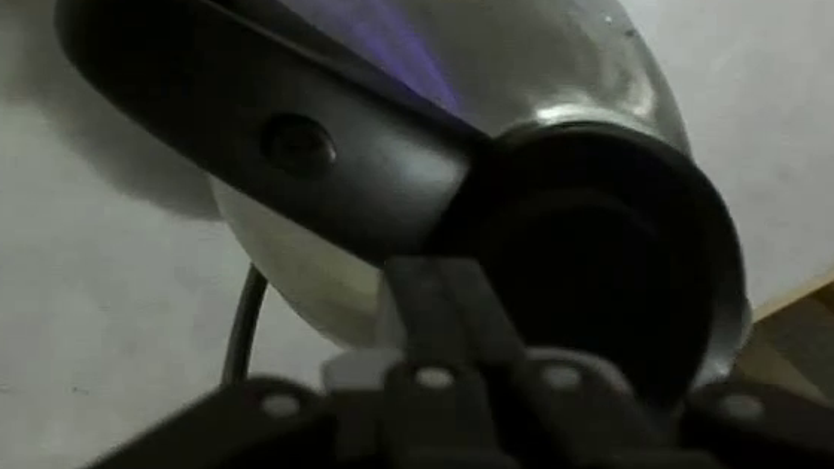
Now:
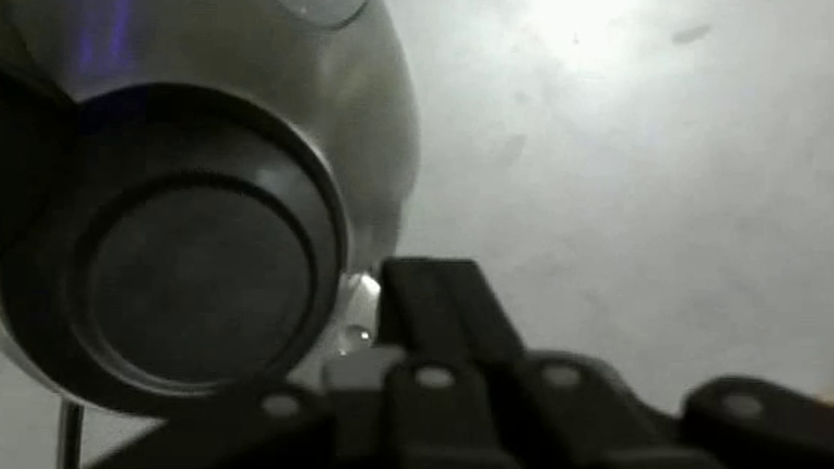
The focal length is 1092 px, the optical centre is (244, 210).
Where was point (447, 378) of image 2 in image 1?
on the gripper
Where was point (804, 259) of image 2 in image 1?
[833, 146]
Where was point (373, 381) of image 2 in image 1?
on the gripper
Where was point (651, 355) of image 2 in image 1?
hidden
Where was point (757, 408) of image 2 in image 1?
on the gripper
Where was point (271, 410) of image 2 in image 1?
on the gripper
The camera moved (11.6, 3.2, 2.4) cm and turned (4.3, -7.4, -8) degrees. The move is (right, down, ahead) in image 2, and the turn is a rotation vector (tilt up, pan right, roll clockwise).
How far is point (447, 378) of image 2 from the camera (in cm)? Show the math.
In image 1: it moves with the camera, so can't triangulate
Depth by eye: about 12.7 cm
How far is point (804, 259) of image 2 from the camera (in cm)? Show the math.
In image 1: (833, 146)
Lens distortion: small
Without the rotation = (833, 146) rotated by (-4.3, 7.4, 8) degrees = (1028, 326)
Parallax in x = 1028 - 804 = 224 px
Pixels from centre = 1028 - 244 = 784 px
Depth = (focal length * move right - pixels from centre * move ahead) / parallax = (1092 * 11.6 - 784 * 2.4) / 224 = (12667.2 - 1881.6) / 224 = 10785.6 / 224 = 48.1 cm
